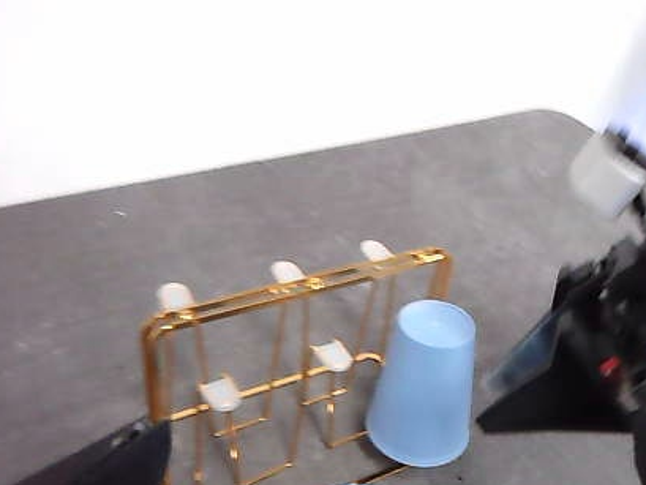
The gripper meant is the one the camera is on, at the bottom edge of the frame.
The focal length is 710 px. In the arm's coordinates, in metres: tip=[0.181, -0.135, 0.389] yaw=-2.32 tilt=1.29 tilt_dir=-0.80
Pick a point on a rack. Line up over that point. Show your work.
Rack: pixel (292, 286)
Going straight down, the gripper lands: below the picture
Offset right in the picture ≈ -0.042 m
Offset up in the picture ≈ 0.313 m
Picture right, in the arm's axes = (cos(yaw), sin(yaw)) = (cos(-2.32), sin(-2.32)) = (-0.681, -0.732)
Picture up, in the arm's axes = (-sin(yaw), cos(yaw)) = (0.732, -0.681)
Move = offset right · picture right + offset up · picture up = -0.042 · (-0.681, -0.732) + 0.313 · (0.732, -0.681) = (0.258, -0.182) m
New position = tip + move = (0.181, -0.135) + (0.258, -0.182) = (0.439, -0.317) m
Length of the move = √(0.258² + (-0.182)²) = 0.316 m
Lined up already (within 0.02 m)? 0.316 ≥ 0.02, so no
